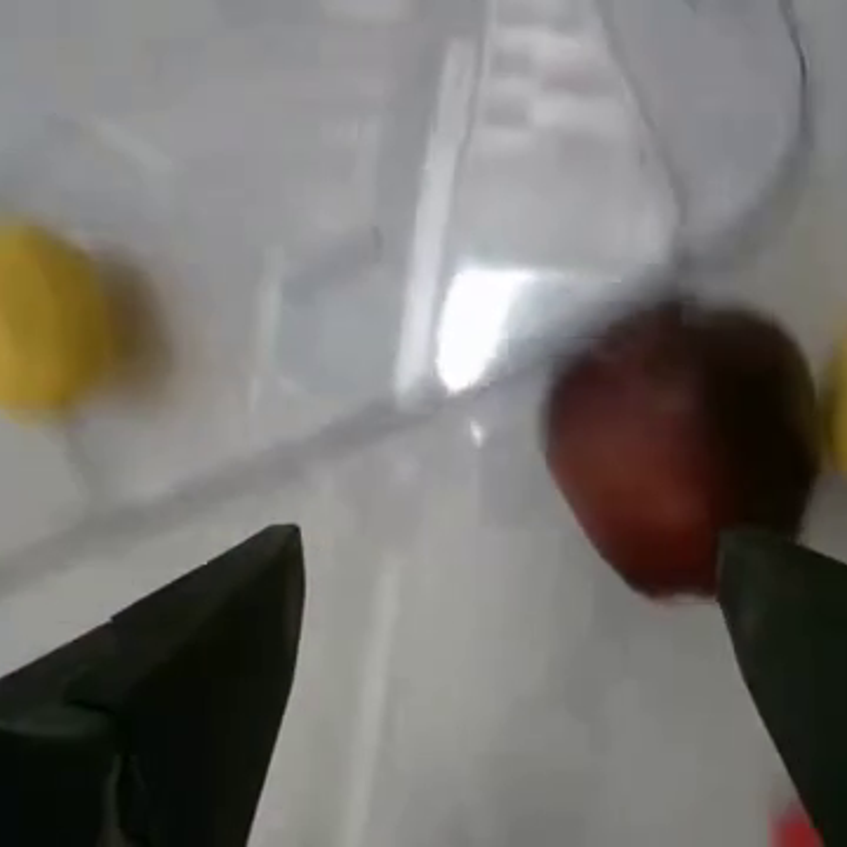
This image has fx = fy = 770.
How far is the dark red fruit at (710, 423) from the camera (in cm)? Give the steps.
True size ≈ 6.8 cm
Endpoints: (579, 522), (803, 355)
Size in the image = √((803 - 579)² + (522 - 355)²) = 279 px
Distance = focal length · true size / size in the image = 770 · 6.8 / 279 = 18.8 cm
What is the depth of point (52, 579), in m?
0.289
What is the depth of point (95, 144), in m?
0.275
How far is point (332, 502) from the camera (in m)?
0.263
